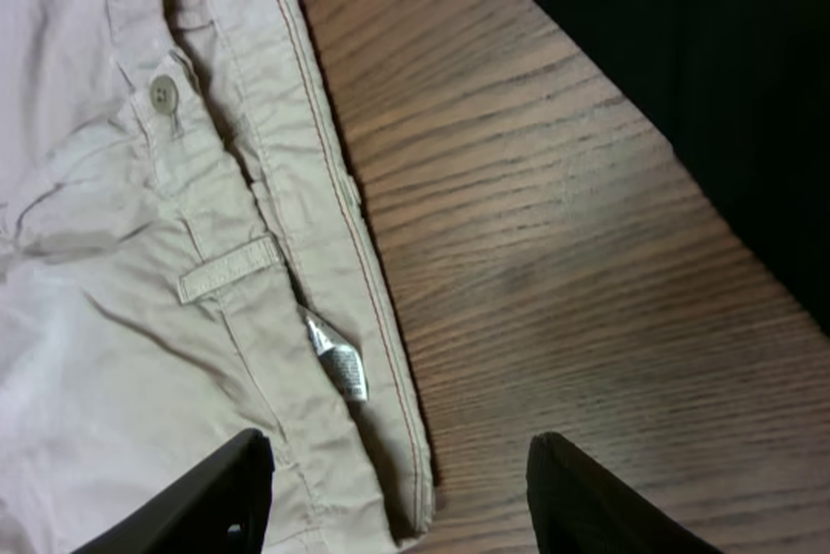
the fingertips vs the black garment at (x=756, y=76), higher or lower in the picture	lower
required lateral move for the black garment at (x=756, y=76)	right
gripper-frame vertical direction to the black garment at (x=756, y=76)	up
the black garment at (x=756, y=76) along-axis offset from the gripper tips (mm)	80
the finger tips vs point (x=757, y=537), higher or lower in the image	higher
